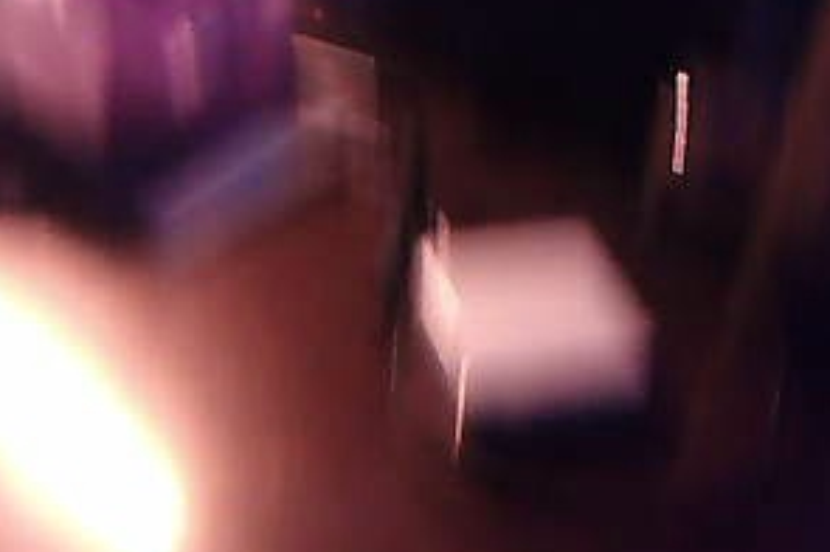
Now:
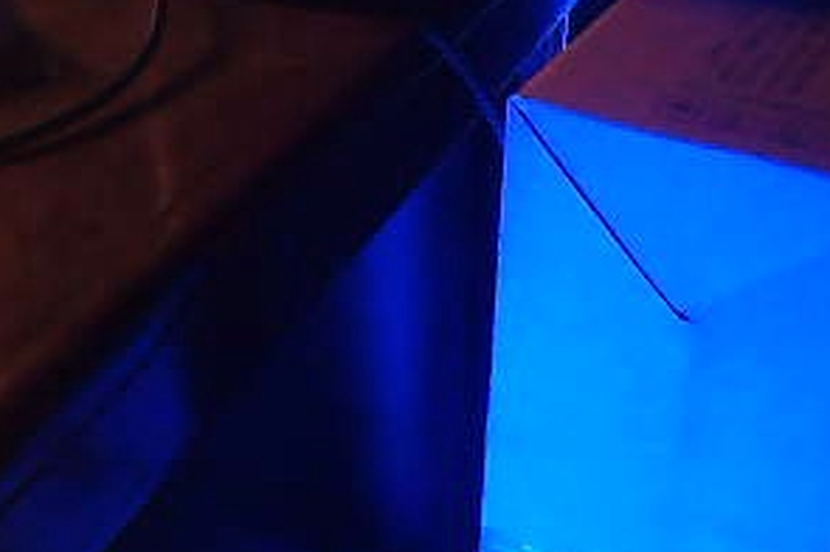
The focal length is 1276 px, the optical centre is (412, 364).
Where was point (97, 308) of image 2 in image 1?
out of view
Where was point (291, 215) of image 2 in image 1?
out of view
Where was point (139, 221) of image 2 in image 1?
out of view
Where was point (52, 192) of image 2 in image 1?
out of view
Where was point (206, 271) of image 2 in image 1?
out of view
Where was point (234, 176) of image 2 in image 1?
out of view
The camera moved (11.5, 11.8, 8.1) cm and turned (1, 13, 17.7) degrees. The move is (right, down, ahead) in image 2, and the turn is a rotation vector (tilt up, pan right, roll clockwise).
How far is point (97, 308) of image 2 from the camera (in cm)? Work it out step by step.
Match in image 1: out of view, so can't triangulate
Depth by eye ≈ 32.1 cm
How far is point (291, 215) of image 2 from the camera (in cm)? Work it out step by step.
Match in image 1: out of view, so can't triangulate
Depth by eye ≈ 38.2 cm
